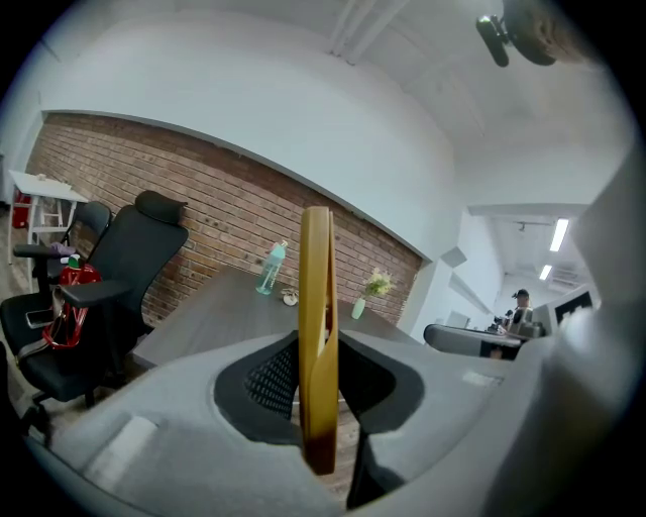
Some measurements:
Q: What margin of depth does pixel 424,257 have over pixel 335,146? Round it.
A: Approximately 0.52 m
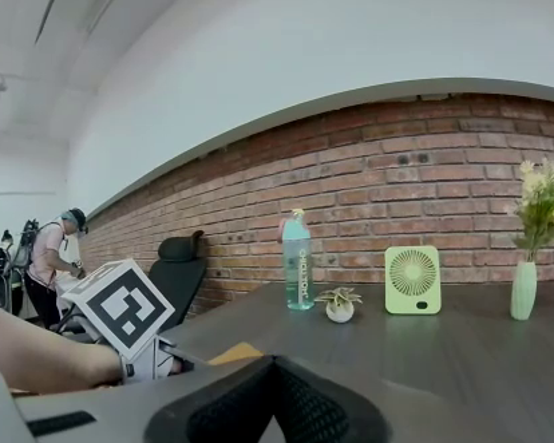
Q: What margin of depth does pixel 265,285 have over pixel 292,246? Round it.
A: Approximately 0.29 m
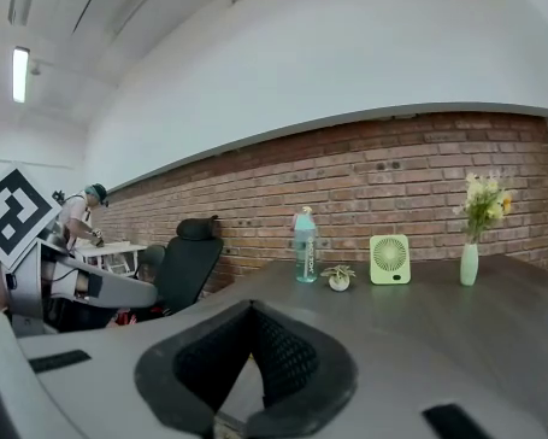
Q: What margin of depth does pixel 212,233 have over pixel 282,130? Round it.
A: Approximately 0.14 m
